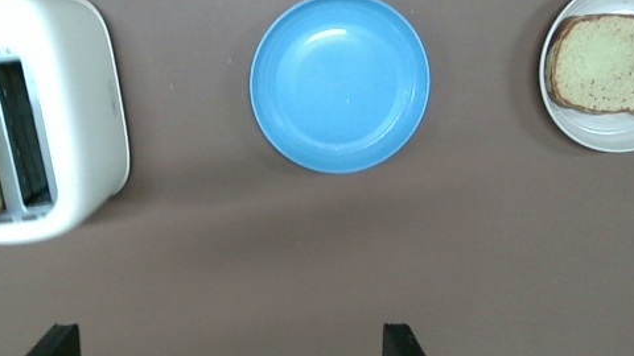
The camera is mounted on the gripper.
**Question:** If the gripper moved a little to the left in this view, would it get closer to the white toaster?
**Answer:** Yes.

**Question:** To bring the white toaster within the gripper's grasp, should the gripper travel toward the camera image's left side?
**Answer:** Yes.

